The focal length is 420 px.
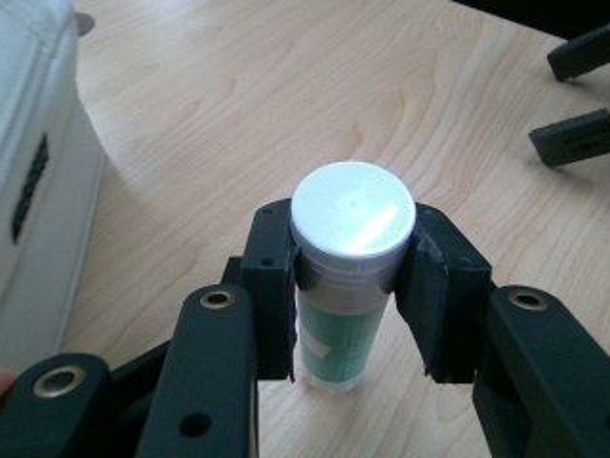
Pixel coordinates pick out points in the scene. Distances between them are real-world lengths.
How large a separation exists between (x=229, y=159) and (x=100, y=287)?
0.101 m

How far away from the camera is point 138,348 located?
0.177m

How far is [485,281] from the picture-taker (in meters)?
0.075

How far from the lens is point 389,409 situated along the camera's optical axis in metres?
0.163

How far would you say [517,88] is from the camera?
294mm

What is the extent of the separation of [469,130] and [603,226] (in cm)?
9.4

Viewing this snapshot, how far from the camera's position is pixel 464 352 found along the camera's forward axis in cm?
7.9

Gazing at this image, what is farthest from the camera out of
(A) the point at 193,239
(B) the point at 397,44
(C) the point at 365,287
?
(B) the point at 397,44

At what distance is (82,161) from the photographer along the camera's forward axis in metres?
0.209

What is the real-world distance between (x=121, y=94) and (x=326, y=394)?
9.45 inches

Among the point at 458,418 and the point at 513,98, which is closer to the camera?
the point at 458,418

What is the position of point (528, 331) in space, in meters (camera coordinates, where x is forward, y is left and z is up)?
(0.063, -0.035, -0.016)

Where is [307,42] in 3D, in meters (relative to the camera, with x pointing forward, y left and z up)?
(0.325, -0.002, 0.146)

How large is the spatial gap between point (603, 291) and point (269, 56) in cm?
26.1

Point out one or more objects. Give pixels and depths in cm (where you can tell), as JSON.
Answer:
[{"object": "white cap", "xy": [353, 208]}, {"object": "wooden table", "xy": [283, 86], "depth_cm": 29.0}, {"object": "clear tube", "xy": [342, 319]}]

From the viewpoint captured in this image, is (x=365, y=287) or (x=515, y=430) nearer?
(x=515, y=430)

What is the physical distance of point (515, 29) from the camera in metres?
0.343

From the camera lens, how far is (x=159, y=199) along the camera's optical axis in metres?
0.227
